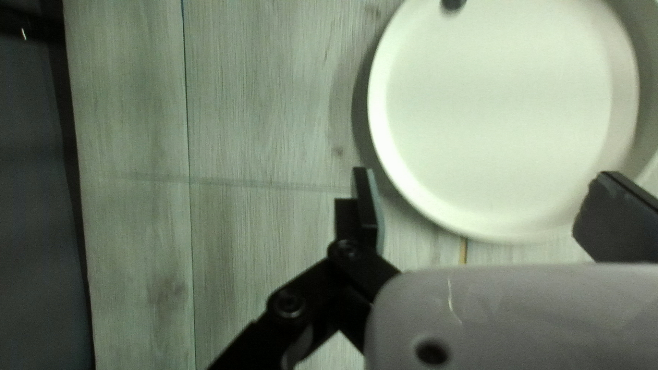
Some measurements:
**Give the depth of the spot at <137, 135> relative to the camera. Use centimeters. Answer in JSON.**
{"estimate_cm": 44.7}

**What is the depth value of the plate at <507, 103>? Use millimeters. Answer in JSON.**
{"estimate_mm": 346}

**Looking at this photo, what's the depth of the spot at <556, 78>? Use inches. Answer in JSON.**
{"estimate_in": 13.1}

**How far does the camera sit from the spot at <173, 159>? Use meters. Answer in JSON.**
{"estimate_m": 0.441}

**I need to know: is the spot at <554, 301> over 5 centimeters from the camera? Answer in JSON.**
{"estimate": true}

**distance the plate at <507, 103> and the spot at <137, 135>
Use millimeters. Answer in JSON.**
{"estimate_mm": 412}

